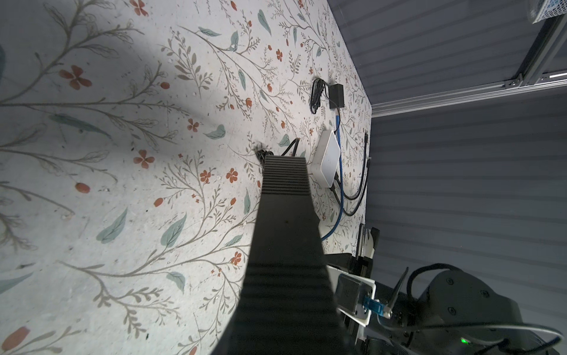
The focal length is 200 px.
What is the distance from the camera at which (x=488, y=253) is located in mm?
608

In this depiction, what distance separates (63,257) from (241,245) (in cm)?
15.7

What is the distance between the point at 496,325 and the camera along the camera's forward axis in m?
0.171

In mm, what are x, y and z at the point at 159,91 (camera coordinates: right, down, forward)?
(-109, -71, 174)

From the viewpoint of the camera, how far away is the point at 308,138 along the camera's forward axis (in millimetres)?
395

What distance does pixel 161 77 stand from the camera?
176mm

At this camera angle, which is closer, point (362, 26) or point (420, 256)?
point (362, 26)

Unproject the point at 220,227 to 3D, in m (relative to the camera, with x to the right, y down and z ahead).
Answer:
(-0.072, 0.053, 0.228)

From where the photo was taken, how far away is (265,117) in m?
0.289

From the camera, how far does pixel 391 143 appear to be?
32.96 inches

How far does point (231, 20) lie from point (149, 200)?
0.211 m

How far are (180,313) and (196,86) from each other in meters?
0.208

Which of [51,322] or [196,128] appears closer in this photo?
[51,322]

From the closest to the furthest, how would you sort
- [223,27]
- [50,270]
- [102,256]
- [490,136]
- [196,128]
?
[50,270]
[102,256]
[196,128]
[223,27]
[490,136]

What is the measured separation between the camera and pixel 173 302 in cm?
18.7

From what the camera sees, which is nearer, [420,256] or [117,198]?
[117,198]

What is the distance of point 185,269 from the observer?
0.196 m

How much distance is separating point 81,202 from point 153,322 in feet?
0.364

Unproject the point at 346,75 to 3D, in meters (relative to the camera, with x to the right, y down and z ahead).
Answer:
(0.181, -0.274, 0.571)

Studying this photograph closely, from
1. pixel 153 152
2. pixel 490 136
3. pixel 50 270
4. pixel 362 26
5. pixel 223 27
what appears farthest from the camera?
pixel 490 136

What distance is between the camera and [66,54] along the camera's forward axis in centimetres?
13.0

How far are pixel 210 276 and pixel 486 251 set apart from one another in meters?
0.816

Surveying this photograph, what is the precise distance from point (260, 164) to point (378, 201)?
0.689 m
